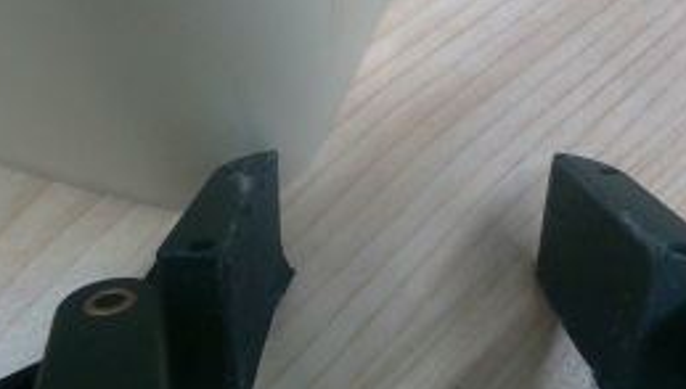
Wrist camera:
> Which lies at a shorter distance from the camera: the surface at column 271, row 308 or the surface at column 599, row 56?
surface at column 271, row 308
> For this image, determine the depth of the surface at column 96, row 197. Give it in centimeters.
11.8
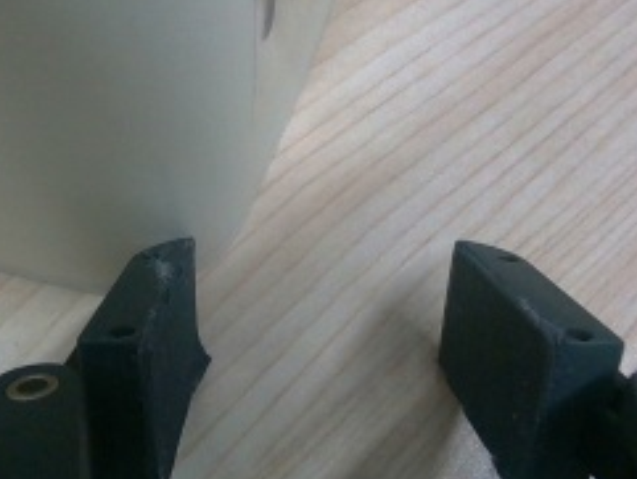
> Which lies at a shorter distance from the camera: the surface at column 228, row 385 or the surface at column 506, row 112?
surface at column 228, row 385
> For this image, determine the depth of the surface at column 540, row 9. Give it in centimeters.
16.2
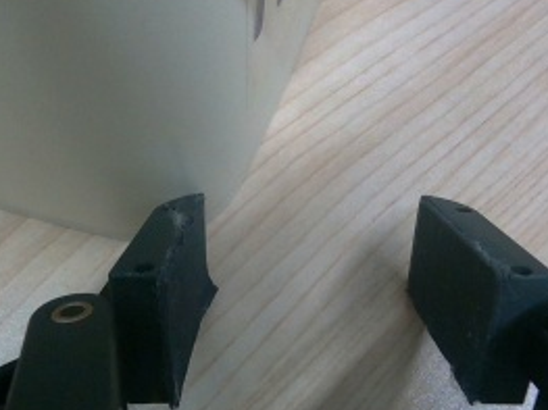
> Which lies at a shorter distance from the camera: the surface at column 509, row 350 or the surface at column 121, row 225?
surface at column 509, row 350
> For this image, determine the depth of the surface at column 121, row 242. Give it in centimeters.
11.3
